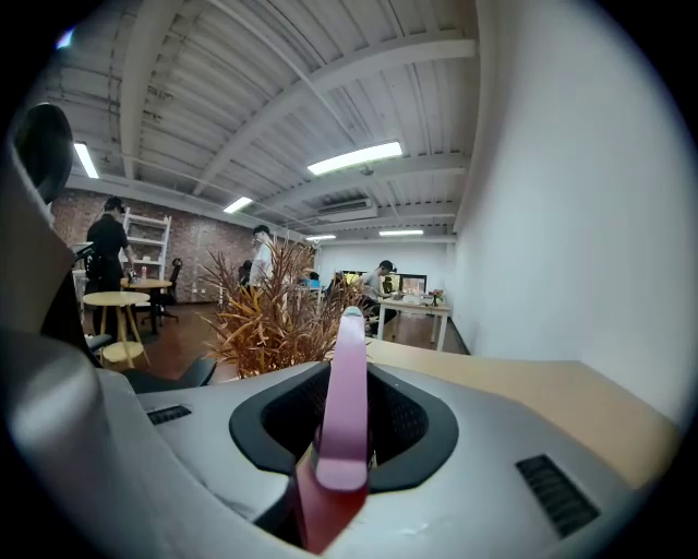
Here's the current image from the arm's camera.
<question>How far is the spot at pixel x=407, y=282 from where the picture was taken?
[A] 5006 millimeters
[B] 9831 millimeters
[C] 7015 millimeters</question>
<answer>[A]</answer>
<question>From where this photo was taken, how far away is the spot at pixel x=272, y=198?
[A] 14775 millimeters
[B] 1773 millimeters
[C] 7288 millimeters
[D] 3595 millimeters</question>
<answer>[D]</answer>
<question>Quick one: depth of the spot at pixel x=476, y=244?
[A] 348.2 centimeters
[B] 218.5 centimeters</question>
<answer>[B]</answer>
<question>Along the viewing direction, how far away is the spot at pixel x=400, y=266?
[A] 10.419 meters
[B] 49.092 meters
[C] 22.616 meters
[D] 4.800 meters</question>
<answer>[D]</answer>
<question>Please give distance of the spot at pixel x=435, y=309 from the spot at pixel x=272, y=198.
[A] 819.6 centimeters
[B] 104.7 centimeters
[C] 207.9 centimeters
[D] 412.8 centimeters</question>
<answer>[D]</answer>
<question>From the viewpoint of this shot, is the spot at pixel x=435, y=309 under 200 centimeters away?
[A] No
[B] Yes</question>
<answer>[B]</answer>
